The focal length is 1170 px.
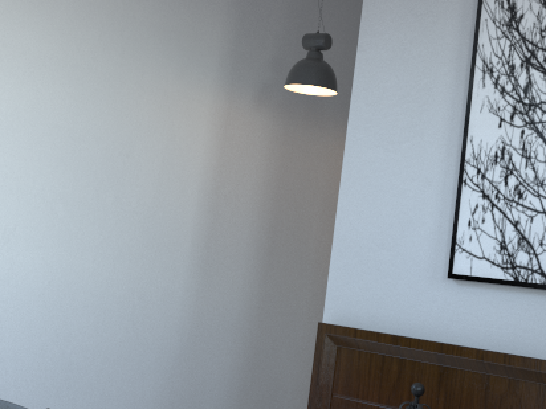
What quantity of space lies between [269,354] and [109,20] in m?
2.33

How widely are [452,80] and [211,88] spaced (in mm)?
1897

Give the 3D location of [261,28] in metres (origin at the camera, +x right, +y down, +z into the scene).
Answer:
(-0.07, -1.07, 7.11)

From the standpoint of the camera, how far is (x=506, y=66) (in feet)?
16.8

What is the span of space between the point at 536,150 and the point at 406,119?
723 millimetres

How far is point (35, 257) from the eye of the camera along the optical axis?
5.99 meters

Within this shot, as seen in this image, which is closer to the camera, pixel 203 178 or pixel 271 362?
pixel 203 178

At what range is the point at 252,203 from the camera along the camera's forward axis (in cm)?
712

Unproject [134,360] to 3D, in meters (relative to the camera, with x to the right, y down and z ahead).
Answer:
(-0.76, 0.86, 6.52)

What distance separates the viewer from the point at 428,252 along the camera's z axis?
530 cm

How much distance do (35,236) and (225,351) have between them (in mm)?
1563

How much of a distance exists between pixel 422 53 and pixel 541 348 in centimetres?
146

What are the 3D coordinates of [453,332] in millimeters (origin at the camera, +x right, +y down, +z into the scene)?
(764, 541, 5154)

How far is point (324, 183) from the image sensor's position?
759 centimetres

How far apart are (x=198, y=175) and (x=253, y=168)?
1.51ft

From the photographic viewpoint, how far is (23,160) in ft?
19.4

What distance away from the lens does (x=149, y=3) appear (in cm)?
645

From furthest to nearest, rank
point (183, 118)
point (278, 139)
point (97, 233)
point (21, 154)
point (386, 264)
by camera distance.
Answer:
point (278, 139), point (183, 118), point (97, 233), point (21, 154), point (386, 264)

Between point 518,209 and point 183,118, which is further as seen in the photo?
point 183,118

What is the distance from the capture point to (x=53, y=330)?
6.11 m

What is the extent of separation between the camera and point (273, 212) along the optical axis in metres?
7.27

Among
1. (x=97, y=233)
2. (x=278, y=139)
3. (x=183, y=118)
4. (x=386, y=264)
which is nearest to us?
(x=386, y=264)

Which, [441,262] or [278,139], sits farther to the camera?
[278,139]
